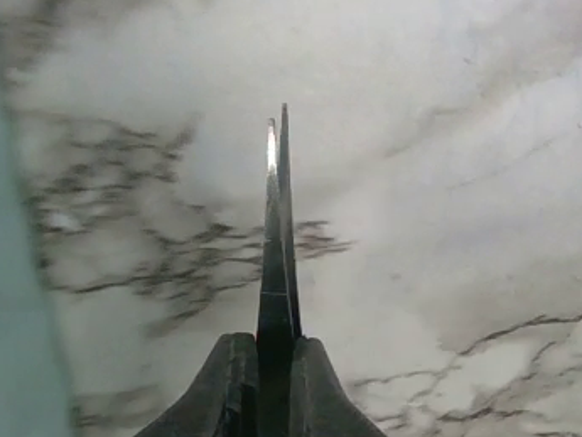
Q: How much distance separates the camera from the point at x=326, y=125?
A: about 20.9 cm
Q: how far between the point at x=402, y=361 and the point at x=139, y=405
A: about 9.0 cm
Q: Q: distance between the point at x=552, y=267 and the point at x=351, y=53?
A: about 8.1 cm
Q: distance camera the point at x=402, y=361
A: about 21.6 cm
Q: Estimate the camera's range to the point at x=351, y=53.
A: about 20.3 cm
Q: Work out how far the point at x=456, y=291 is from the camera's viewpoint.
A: about 20.8 cm
